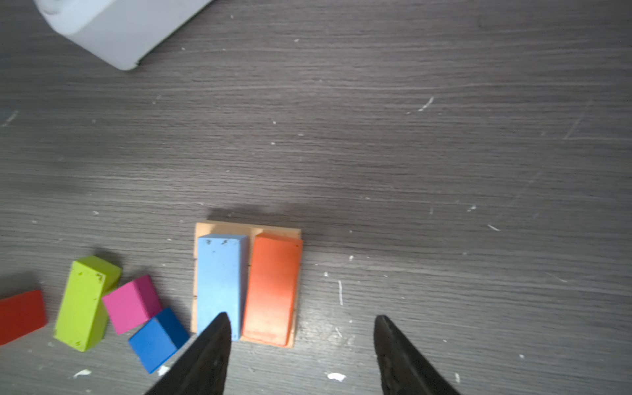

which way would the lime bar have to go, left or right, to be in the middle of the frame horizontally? right
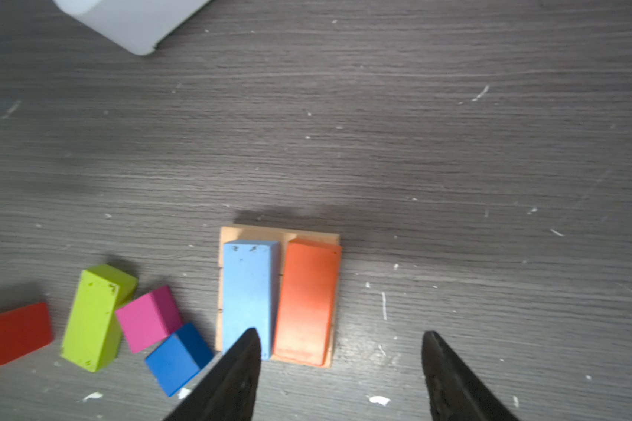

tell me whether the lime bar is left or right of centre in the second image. left
